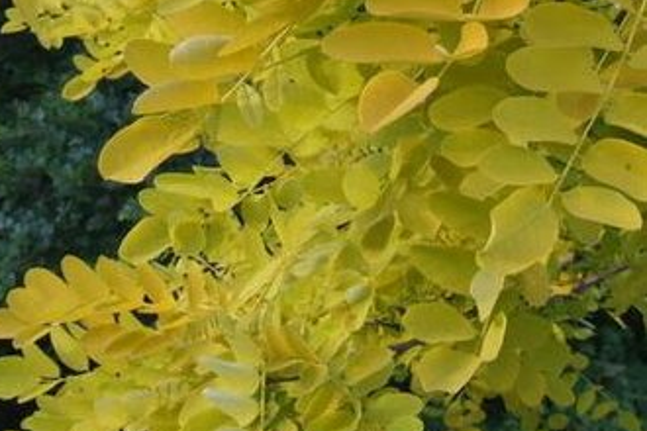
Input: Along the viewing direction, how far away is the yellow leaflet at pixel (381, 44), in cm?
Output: Roughly 73.6cm from the viewpoint.
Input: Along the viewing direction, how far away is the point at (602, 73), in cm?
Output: Roughly 80.1cm from the viewpoint.
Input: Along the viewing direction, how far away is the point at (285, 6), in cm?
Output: Roughly 71.2cm from the viewpoint.
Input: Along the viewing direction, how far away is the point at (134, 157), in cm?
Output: Roughly 84.4cm from the viewpoint.
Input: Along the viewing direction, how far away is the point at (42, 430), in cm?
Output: Roughly 105.3cm from the viewpoint.
